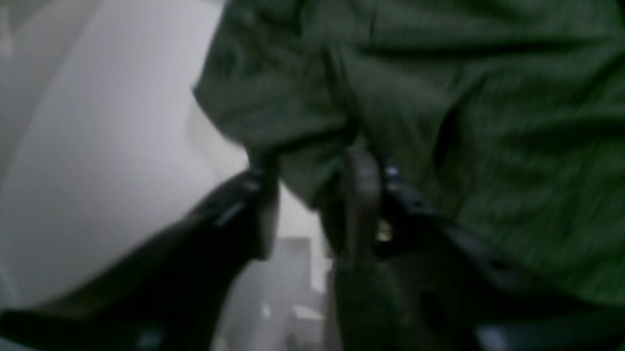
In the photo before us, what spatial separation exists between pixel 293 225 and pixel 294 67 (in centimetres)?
9.9

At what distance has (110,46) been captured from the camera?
22.1 cm

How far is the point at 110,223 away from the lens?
19.8 centimetres

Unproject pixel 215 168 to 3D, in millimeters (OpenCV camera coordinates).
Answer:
(-70, -7, 181)

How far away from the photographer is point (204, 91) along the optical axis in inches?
7.21

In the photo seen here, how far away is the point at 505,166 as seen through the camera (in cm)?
13.6

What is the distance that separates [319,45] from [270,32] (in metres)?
0.036

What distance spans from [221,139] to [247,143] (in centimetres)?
2.4

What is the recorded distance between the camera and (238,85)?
0.582ft

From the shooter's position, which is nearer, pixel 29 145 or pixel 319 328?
pixel 319 328

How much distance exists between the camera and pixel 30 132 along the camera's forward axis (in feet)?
0.771

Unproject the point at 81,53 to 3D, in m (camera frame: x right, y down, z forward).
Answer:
(-0.207, -0.109, 0.229)

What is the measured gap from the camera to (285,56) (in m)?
0.170

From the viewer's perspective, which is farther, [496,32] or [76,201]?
[76,201]

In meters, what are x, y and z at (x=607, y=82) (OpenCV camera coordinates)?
(0.147, -0.049, 0.131)

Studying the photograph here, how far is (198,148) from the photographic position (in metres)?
0.186

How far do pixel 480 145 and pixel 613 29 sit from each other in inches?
3.59

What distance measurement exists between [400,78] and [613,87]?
4.16 inches

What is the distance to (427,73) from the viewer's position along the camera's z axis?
0.153 m

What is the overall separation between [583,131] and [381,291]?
5.12 inches
